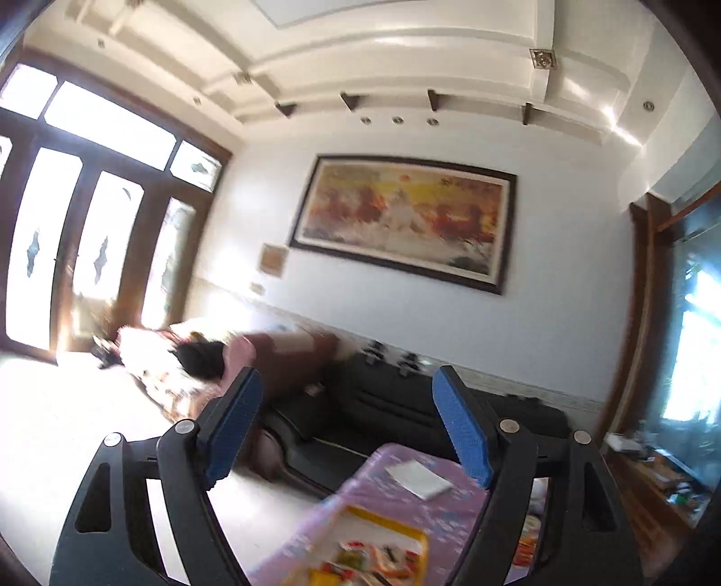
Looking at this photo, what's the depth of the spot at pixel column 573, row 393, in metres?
approximately 1.52 metres

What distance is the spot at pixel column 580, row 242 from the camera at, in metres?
approximately 1.61 metres

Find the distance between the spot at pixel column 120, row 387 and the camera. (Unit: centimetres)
approximately 171 centimetres

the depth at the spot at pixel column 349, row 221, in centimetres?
approximately 242 centimetres

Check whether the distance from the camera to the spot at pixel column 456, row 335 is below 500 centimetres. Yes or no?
yes

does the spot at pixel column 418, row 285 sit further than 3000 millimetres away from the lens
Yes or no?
no

